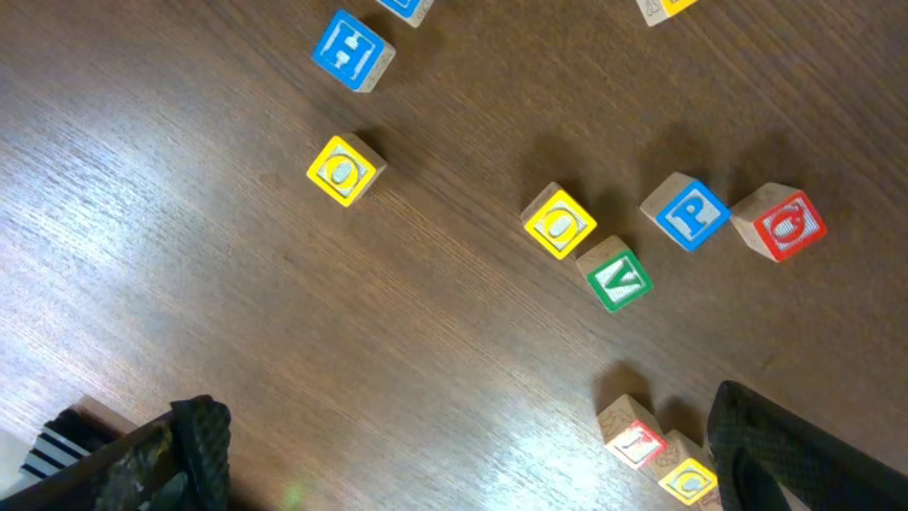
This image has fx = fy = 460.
Operator: If the yellow-faced cube seen at (683,466) stays put and the blue cube seen at (355,54) is nudged so they separate, which way is the blue cube seen at (355,54) nudged, right or left, as the camera sees it?
Robot: left
Operator: With the gripper at the image centre, which of its sides is more likely to bump the wooden block seen at (610,267), right or left?
Robot: right
Operator: If this photo were flipped top-to-bottom, would the yellow-faced cube seen at (683,466) be to the left or right of the blue cube seen at (355,54)?
Robot: right
